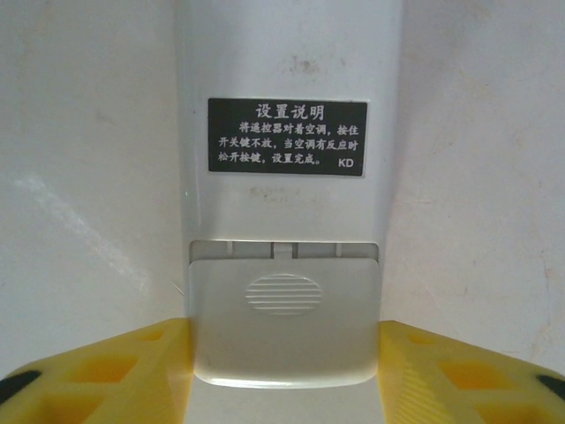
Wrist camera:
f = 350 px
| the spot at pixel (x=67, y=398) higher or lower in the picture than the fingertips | lower |
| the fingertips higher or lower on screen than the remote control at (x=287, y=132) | lower |
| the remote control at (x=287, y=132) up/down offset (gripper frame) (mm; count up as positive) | 53 |
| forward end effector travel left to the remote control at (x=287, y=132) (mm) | 11 |
